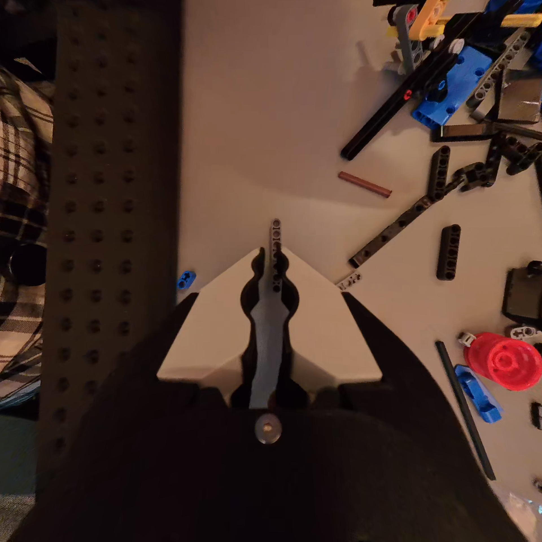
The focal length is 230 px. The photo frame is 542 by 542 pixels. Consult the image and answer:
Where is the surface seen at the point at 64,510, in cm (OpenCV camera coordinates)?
(-3.6, 4.2, 4.0)

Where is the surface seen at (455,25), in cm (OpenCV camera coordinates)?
(11.3, -15.0, 13.9)

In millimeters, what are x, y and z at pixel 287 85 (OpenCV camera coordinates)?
(13, -145, 177)

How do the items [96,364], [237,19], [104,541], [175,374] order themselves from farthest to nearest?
[237,19], [96,364], [175,374], [104,541]

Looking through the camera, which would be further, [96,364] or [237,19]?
[237,19]

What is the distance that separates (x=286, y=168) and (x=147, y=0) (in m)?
0.159

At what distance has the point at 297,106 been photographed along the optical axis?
0.577ft

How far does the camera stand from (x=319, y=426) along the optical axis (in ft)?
0.163

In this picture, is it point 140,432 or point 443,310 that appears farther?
point 443,310

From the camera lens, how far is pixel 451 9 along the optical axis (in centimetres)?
16.8

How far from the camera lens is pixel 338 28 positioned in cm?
17.5

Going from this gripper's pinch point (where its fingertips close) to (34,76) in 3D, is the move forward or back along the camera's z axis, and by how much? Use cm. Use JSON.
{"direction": "forward", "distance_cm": 15.1}

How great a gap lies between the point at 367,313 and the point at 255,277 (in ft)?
0.159

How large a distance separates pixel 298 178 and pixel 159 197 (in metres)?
0.104

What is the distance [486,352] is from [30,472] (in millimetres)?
480

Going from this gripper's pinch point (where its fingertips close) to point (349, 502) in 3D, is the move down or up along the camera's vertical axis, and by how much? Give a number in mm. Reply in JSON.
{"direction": "down", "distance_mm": 55}

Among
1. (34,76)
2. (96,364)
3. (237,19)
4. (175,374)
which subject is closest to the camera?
(175,374)

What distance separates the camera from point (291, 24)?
0.178 meters

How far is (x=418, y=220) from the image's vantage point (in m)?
0.166

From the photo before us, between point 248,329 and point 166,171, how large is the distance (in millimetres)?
150

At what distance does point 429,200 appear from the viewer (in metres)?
0.159

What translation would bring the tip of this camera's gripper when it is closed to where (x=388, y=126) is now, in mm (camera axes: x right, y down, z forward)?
(87, -93, 17)

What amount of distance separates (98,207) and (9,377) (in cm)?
20.8

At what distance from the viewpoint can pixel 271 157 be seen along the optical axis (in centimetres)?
17.6

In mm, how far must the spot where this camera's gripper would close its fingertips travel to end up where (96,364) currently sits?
149

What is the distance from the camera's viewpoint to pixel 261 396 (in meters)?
0.171

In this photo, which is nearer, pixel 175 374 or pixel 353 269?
pixel 175 374
